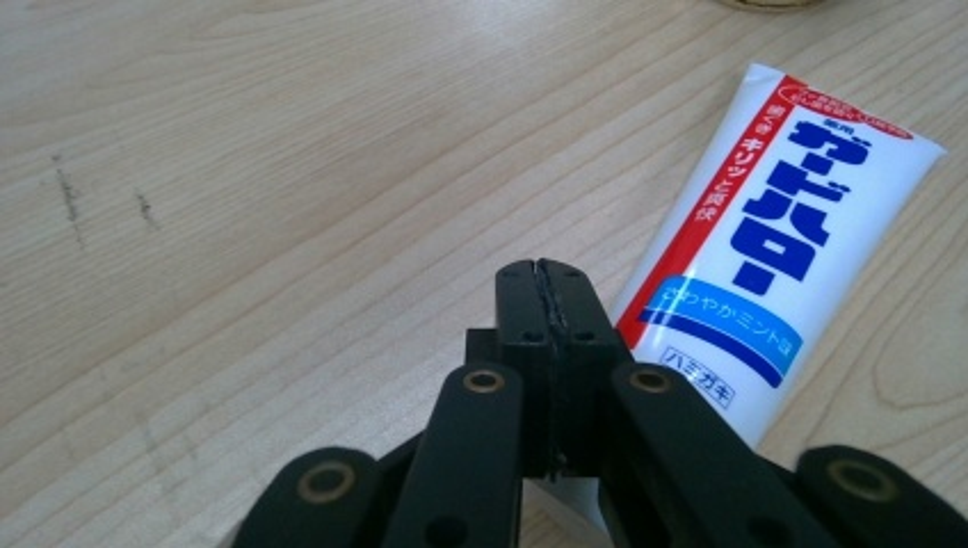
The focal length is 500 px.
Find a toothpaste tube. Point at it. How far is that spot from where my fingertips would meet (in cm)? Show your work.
Where the fingertips would meet: at (526, 307), depth ≈ 11.4 cm
Toothpaste tube: at (809, 174), depth ≈ 13.6 cm
Ahead = object depth − fingertip depth = 13.6 − 11.4 = 2.2 cm
Right of the fingertips ≈ 8.0 cm
Down from the fingertips ≈ -3.5 cm
Total distance = √(ahead² + right² + down²) = √(2.2² + 8.0² + (-3.5)²) = 9.0 cm
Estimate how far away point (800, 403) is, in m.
0.129
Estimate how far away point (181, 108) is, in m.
0.175
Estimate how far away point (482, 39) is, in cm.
18.3
